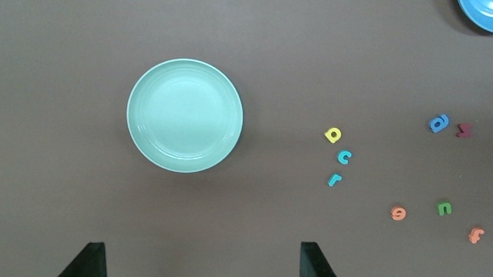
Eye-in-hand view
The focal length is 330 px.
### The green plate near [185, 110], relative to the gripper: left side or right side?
Left.

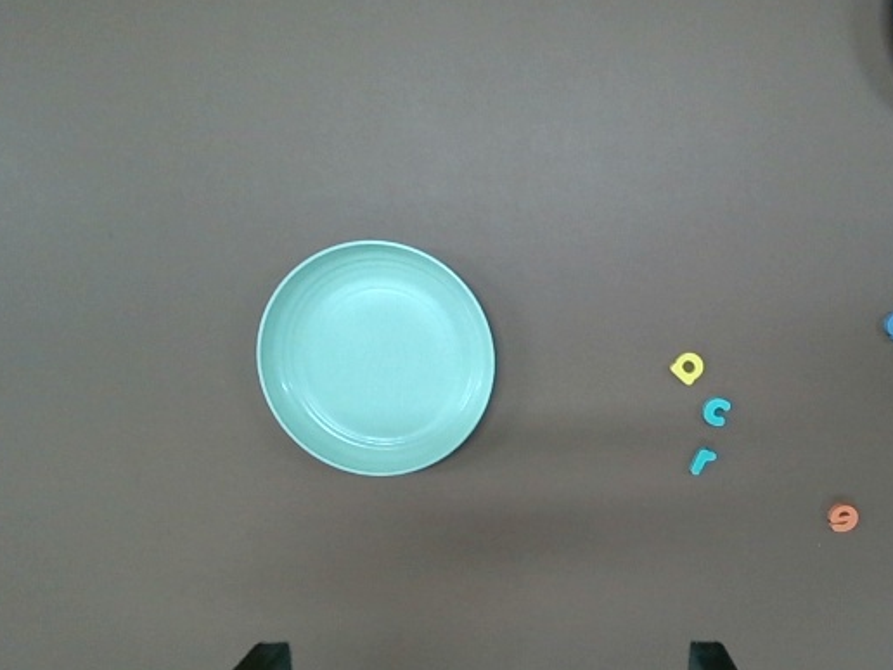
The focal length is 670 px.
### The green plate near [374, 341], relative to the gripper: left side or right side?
Left.

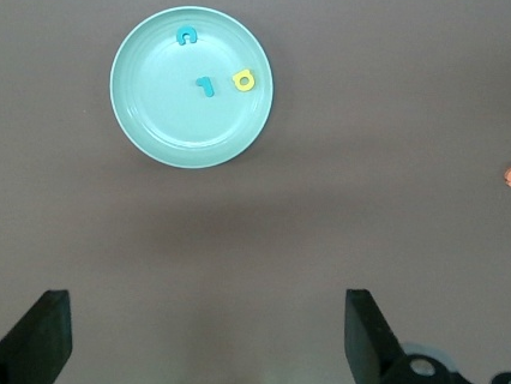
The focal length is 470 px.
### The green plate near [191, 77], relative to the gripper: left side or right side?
Left.

